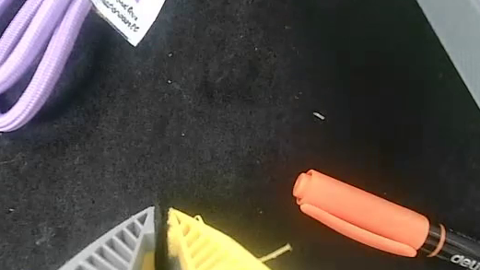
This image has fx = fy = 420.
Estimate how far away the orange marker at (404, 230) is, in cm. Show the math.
Physical span ≈ 1.4 cm
Edge pixels: (395, 253), (413, 211)
Span in pixels = sqrt((413 - 395)^2 + (253 - 211)^2) = 46 px
Distance from the camera = focal length * physical span / span in pixels = 420 * 1.4 / 46 = 12.8 cm
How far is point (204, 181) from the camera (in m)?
0.137
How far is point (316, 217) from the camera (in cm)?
13.0
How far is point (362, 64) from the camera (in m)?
0.140
